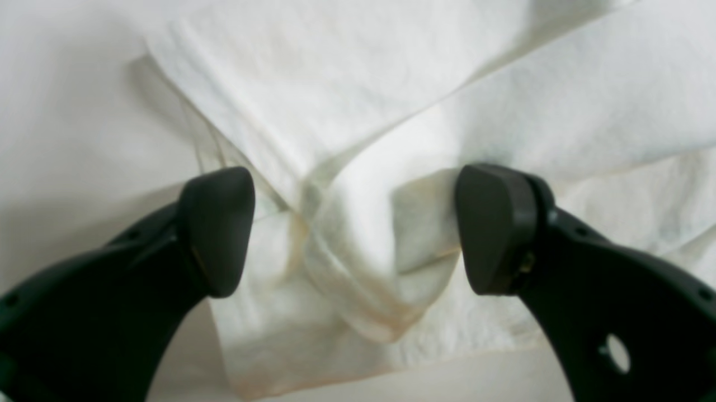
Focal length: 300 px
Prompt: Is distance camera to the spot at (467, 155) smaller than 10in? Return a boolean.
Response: True

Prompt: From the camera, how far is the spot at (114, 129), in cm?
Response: Approximately 13.4cm.

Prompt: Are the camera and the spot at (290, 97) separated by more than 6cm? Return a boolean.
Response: True

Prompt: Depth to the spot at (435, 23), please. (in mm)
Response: About 116mm from the camera.

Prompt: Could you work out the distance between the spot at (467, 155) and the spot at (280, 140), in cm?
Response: Somewhere around 7.7cm.

